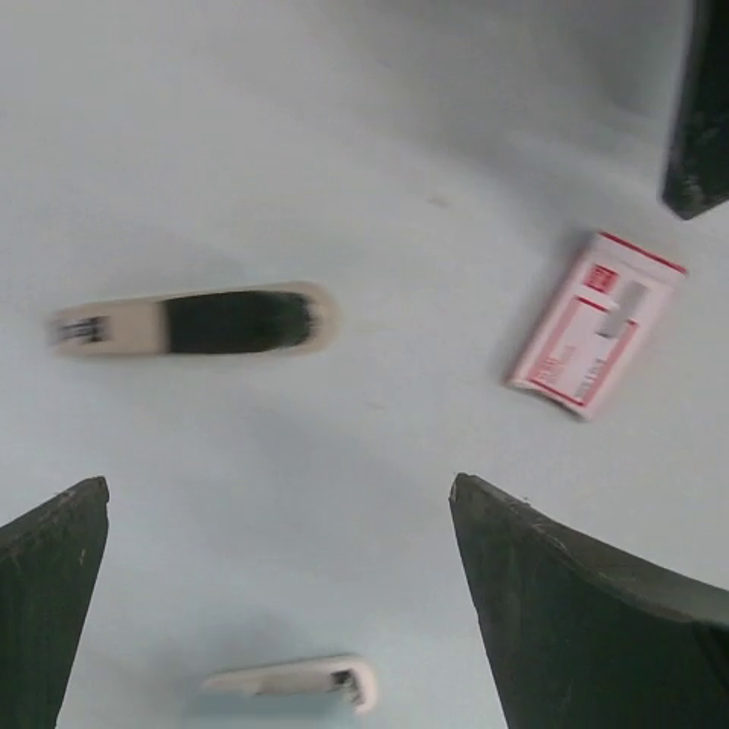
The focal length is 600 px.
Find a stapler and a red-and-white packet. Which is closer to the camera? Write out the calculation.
Stapler: at (192, 324), depth ≈ 29.3 cm
Red-and-white packet: at (596, 322), depth ≈ 26.4 cm
Depths: 26.4 < 29.3
Answer: red-and-white packet
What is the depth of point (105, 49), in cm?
32.5
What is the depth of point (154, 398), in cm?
34.7
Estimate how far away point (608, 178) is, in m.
0.258
